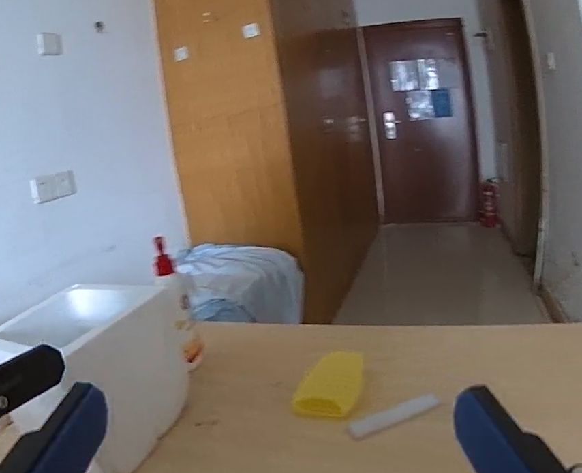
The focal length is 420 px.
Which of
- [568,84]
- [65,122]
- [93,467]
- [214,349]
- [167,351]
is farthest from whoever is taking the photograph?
[568,84]

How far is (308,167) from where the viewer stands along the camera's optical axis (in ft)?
6.53

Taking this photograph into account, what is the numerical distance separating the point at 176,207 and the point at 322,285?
822mm

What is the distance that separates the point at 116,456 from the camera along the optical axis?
0.35m

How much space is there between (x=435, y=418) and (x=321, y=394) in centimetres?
13.2

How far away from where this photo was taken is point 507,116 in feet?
9.45

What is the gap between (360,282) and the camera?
281.9 centimetres

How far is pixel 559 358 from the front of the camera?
45.4 centimetres

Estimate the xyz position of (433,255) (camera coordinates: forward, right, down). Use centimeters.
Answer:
(312.6, 110.6, 14.0)

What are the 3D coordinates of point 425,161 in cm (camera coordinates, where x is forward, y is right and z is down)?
(390.9, 131.5, -74.8)

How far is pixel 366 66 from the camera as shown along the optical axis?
12.608 ft

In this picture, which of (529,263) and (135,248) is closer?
(135,248)

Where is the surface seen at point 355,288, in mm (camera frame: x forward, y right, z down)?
(2717, 425, 340)

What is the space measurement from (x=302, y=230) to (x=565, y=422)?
1.58m

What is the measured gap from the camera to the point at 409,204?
13.358 ft

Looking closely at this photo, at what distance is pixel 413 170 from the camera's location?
13.019 feet

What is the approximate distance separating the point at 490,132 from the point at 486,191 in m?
0.58

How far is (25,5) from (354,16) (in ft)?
10.55

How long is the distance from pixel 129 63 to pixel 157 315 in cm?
156.8

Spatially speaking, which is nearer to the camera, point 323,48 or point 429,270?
point 323,48

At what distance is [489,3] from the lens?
269.7cm

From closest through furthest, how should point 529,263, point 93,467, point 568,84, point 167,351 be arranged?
point 93,467 < point 167,351 < point 568,84 < point 529,263

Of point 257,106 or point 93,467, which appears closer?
point 93,467
